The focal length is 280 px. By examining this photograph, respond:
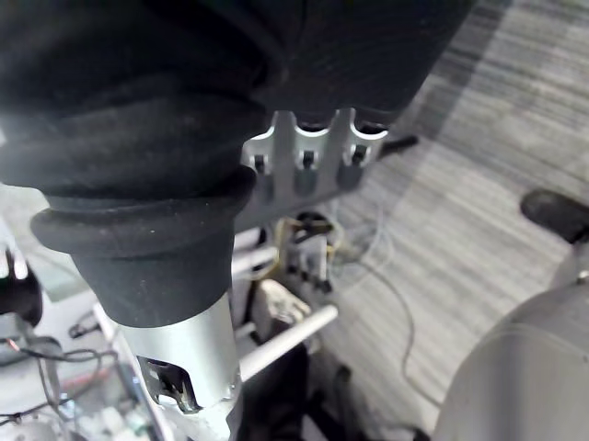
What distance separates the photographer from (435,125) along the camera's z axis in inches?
24.18

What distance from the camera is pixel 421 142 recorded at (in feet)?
2.13

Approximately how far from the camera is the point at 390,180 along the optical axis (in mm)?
738

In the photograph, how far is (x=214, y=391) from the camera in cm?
7.6

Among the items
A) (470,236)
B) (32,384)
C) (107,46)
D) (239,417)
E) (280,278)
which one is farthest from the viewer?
(280,278)

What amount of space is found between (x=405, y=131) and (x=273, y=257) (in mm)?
758

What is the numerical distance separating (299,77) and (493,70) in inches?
24.92

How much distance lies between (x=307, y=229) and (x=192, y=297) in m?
0.88

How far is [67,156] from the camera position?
0.141 feet

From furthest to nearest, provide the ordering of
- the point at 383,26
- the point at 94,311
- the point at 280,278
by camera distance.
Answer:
the point at 280,278, the point at 94,311, the point at 383,26

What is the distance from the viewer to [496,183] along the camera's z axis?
1.856 feet

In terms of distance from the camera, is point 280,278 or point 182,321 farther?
point 280,278

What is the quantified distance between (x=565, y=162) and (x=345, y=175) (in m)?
0.55

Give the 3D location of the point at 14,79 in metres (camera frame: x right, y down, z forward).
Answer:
(-0.036, -0.020, 0.036)

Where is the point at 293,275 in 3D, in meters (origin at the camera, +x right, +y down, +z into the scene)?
(0.038, 0.202, 1.222)

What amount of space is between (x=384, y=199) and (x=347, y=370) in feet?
2.56

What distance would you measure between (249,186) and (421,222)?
0.74m

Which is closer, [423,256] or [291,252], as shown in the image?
[423,256]

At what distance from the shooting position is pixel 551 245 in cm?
52.9

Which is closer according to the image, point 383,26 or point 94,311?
point 383,26

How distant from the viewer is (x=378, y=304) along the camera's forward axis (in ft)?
2.98

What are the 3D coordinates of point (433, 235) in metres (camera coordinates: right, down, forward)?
(0.378, 0.016, 0.702)

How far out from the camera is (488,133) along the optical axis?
1.799 ft
